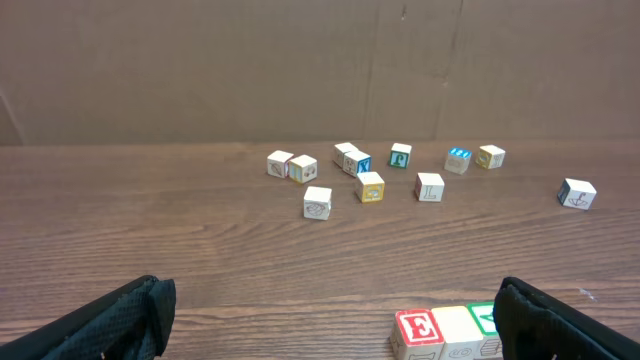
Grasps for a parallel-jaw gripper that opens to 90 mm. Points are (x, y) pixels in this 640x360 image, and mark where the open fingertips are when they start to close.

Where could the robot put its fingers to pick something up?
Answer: [[414, 180], [429, 207]]

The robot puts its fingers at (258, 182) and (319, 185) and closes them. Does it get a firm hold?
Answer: No

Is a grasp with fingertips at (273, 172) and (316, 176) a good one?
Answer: No

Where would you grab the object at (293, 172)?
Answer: [[263, 171], [321, 175]]

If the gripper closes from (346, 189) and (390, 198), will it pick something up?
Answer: Yes

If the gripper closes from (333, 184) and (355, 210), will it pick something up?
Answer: No

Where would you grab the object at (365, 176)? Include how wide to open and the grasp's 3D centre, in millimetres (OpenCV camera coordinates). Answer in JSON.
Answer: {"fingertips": [[349, 194], [385, 191]], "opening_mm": 52, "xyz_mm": [65, 17, 451]}

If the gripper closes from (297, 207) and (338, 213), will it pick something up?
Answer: Yes

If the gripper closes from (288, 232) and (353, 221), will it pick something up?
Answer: No

